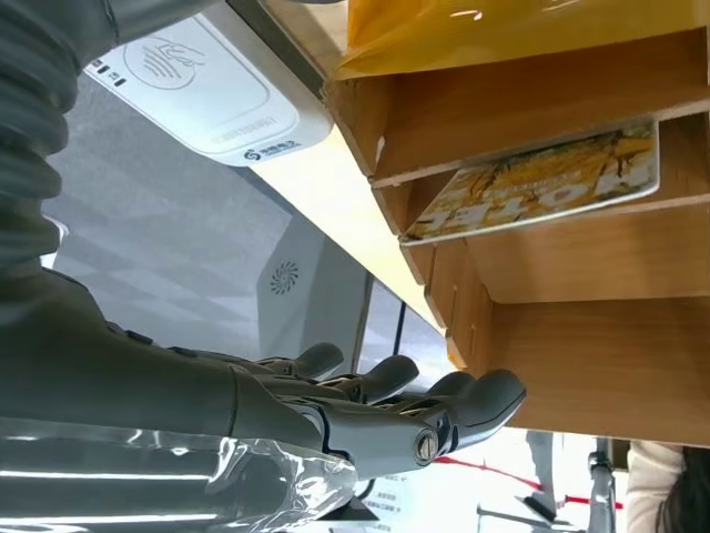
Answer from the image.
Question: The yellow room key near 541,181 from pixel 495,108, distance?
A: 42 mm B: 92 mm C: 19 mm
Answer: A: 42 mm

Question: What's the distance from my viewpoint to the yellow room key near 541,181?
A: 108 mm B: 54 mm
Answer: A: 108 mm

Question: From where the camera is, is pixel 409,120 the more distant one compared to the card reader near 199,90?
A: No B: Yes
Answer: A: No

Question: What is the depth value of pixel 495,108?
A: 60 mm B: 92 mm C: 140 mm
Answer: C: 140 mm

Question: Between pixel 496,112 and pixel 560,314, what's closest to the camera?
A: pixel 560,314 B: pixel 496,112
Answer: B: pixel 496,112

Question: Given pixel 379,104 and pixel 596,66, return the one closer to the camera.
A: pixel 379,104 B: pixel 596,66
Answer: B: pixel 596,66

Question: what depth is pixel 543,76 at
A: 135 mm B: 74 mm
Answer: A: 135 mm

